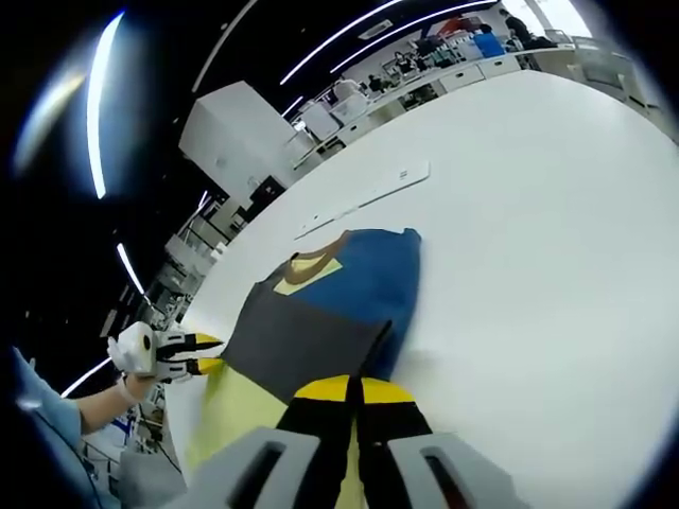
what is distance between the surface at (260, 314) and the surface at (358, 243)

About 6.8 inches.

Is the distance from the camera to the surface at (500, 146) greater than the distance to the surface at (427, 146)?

No.

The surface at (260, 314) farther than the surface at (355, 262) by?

Roughly 2.5 inches.

